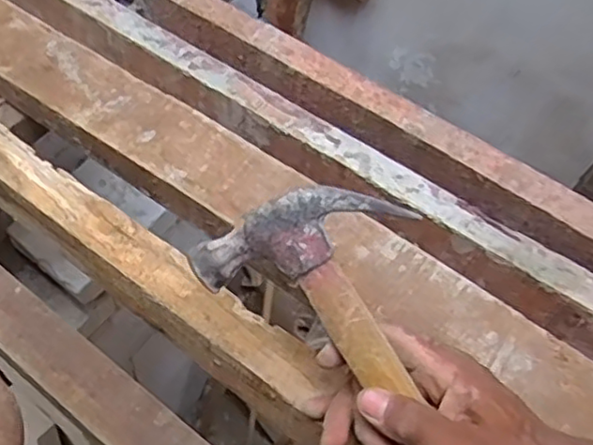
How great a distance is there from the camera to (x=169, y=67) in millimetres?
611

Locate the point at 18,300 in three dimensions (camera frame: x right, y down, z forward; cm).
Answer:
(-19.9, 5.6, 44.4)

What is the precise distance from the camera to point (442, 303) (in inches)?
19.70

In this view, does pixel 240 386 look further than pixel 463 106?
No

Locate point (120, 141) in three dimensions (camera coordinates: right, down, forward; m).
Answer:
(-0.153, -0.070, 0.552)

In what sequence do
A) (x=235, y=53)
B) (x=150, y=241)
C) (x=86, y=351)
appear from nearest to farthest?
(x=86, y=351)
(x=150, y=241)
(x=235, y=53)

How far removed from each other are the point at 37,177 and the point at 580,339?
44.7 centimetres

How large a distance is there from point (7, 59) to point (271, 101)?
0.829 ft

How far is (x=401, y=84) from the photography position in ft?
3.33

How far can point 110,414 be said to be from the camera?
0.41 meters

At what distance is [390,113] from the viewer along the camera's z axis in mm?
592

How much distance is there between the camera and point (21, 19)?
621mm

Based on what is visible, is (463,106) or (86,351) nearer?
(86,351)

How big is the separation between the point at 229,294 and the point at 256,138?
0.19m

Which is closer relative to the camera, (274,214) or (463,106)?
(274,214)

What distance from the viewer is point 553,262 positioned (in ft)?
1.72

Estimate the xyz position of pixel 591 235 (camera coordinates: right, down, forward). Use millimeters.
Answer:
(227, 10, 540)

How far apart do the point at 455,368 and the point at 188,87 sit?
0.37m

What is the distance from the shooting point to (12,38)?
606mm

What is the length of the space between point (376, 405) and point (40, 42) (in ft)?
1.53

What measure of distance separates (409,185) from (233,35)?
0.766 ft

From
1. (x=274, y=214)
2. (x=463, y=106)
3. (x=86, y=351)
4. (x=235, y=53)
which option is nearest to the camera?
(x=274, y=214)

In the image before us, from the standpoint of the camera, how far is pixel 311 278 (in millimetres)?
373
